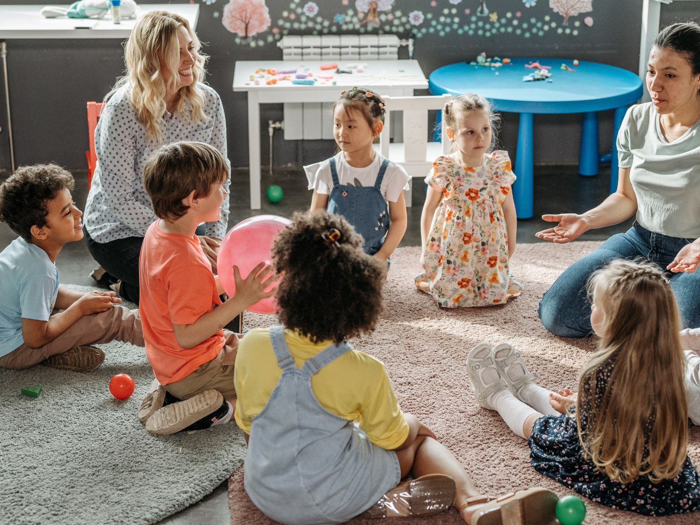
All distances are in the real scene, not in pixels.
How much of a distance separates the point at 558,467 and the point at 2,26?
10.6ft

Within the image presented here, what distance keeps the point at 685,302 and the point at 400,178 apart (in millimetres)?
1086

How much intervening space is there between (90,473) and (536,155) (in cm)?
352

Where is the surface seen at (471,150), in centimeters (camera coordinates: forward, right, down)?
(325, 44, -40)

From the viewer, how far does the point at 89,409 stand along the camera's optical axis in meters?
2.60

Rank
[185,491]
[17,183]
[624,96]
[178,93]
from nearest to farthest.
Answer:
[185,491] < [17,183] < [178,93] < [624,96]

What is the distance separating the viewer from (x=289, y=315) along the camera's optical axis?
1.85m

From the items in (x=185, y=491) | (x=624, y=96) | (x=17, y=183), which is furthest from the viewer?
(x=624, y=96)

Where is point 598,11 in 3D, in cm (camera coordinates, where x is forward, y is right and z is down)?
(491, 135, -137)

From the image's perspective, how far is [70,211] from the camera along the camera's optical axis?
108 inches

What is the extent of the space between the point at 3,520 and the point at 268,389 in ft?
2.40

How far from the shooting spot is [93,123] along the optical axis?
153 inches

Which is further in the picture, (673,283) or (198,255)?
(673,283)

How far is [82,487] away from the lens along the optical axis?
2.24 metres

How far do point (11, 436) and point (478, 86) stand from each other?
2.80m

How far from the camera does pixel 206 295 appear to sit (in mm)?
2316

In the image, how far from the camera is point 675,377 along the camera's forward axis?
6.54 feet

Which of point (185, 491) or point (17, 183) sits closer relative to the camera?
point (185, 491)

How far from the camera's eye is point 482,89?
4.33 m

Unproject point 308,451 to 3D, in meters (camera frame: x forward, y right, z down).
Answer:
(1.90, -0.09, 0.39)

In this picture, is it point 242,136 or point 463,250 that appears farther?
point 242,136

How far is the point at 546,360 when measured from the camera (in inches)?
113

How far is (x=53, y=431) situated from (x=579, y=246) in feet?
7.78
